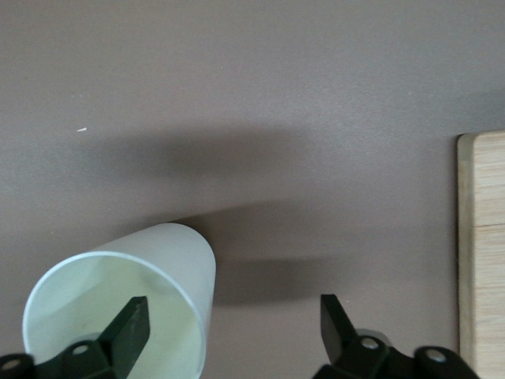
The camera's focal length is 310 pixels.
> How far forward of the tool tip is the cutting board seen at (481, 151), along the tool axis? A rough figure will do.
roughly 1 centimetre
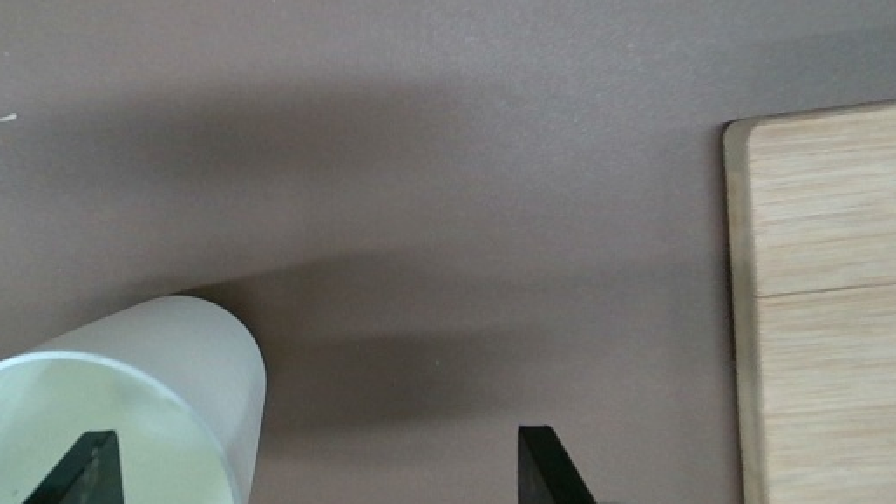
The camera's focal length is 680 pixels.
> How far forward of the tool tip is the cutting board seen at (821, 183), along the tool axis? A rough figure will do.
roughly 4 centimetres
